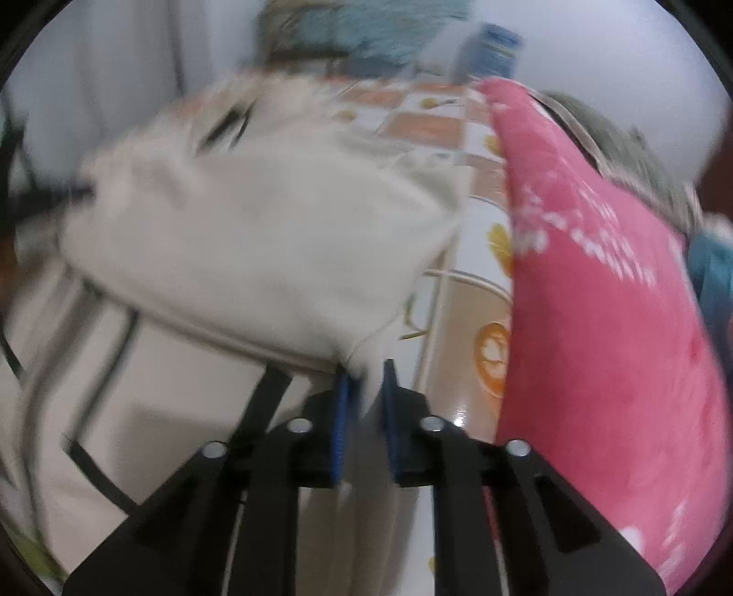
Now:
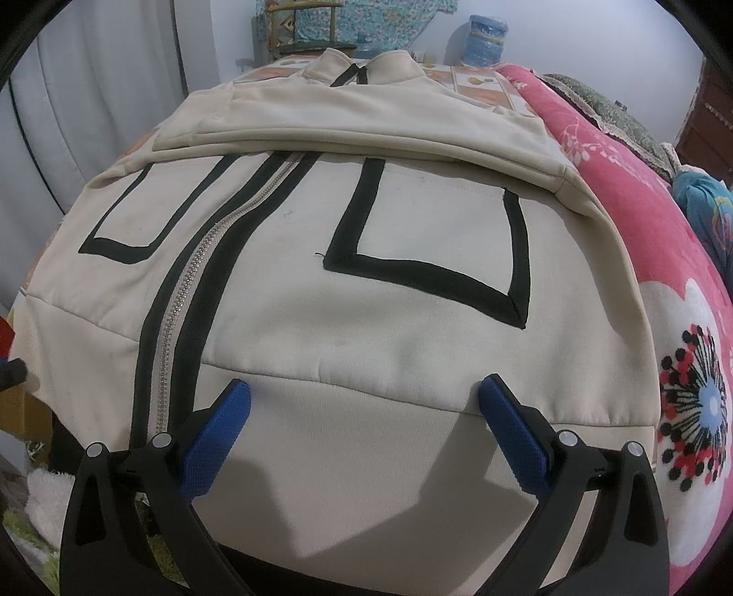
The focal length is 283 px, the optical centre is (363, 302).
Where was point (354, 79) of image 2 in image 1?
[234, 129]
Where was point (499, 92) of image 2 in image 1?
[452, 120]
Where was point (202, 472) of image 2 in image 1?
on the gripper
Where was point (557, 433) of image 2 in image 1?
on the gripper
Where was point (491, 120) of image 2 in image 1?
[348, 200]
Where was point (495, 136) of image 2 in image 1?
[312, 251]
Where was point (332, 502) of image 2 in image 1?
out of view
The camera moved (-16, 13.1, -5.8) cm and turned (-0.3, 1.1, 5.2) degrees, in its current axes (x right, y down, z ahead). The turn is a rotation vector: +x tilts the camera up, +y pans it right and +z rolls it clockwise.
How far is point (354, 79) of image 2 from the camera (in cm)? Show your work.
Match in image 1: (234, 129)
Lens distortion: too large to triangulate
Depth by eye ≈ 31.3 cm
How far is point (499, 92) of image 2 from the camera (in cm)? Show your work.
Match in image 1: (452, 120)
Lens distortion: too large to triangulate
Depth by eye ≈ 37.3 cm
